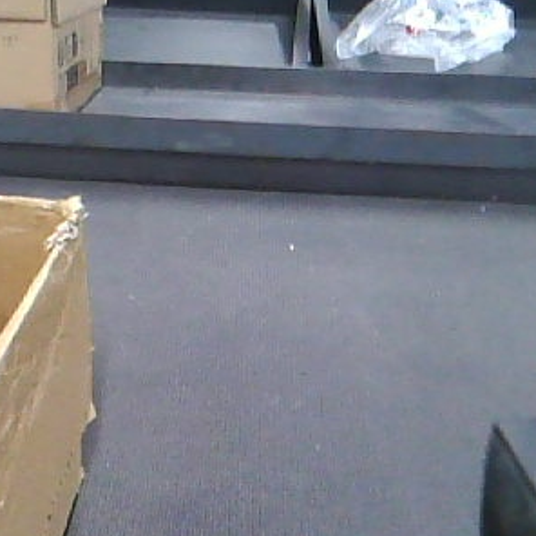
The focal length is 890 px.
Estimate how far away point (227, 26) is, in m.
1.721
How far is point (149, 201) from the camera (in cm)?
89.0
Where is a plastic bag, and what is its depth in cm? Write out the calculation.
Position in the image: (411, 22)
Opposite edges: (358, 15), (512, 36)
Apparent size = √((512 - 358)² + (36 - 15)²) = 155 px
Physical size ≈ 26.2 cm
Distance = focal length · physical size / apparent size = 890 · 26.2 / 155 = 150.4 cm
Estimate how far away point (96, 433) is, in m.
0.604
